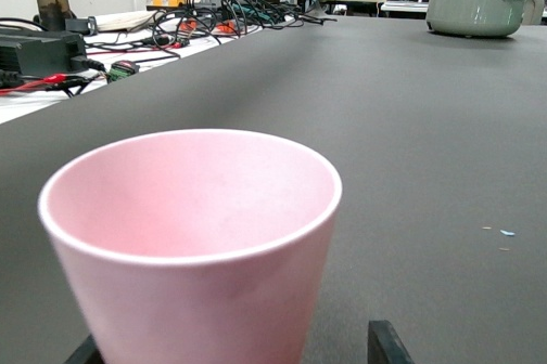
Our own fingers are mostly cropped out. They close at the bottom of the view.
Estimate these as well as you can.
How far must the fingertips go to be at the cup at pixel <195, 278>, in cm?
Roughly 9.6 cm
